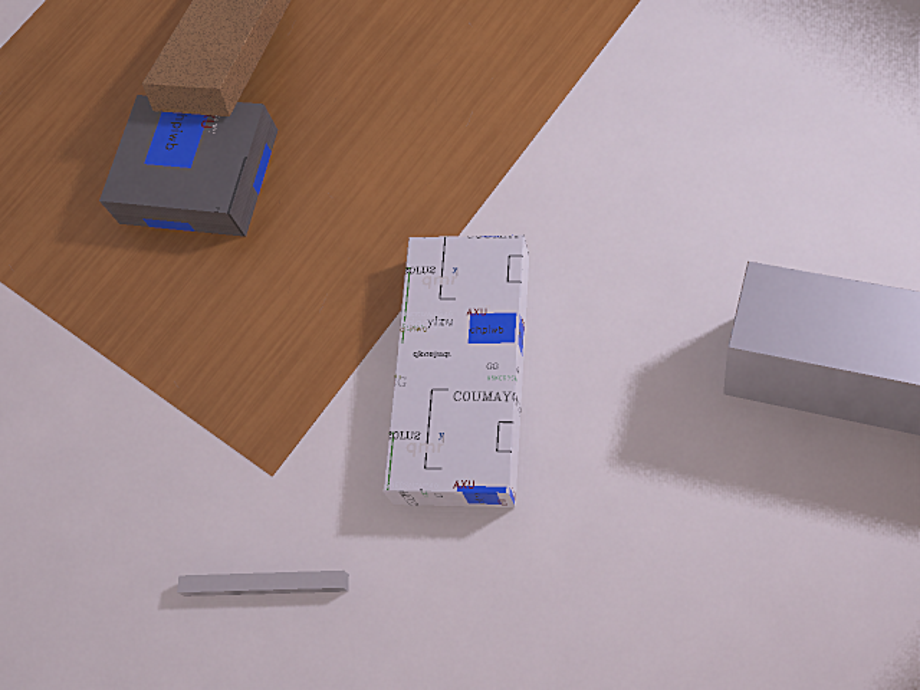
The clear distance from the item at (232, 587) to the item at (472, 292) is 2.0 in.
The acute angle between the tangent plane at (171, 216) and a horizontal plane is 90 degrees.
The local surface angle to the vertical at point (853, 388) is 0 degrees.
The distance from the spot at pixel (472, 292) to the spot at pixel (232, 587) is 9.3 in.
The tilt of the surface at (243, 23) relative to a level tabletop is 15 degrees.
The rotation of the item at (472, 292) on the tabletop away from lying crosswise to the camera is 86 degrees.
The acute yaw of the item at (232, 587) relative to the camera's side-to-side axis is 0 degrees.
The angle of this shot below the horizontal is 64 degrees.
